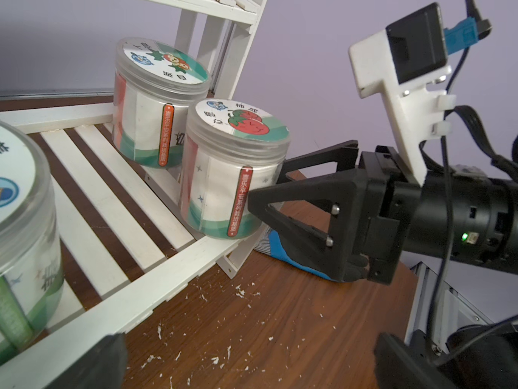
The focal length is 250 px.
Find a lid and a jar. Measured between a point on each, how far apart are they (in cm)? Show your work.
Lid: pixel (151, 65), depth ~ 21.0 cm
Jar: pixel (237, 139), depth ~ 17.3 cm
Gap across the image ~ 9.7 cm
Depth gap = 21.0 - 17.3 = 3.7 cm
Straight-line distance = sqrt(gap across the image**2 + depth gap**2) = sqrt(9.7**2 + 3.7**2) = 10.4 cm
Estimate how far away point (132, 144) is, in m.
0.24
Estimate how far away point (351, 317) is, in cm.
40.7
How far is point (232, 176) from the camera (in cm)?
18.7
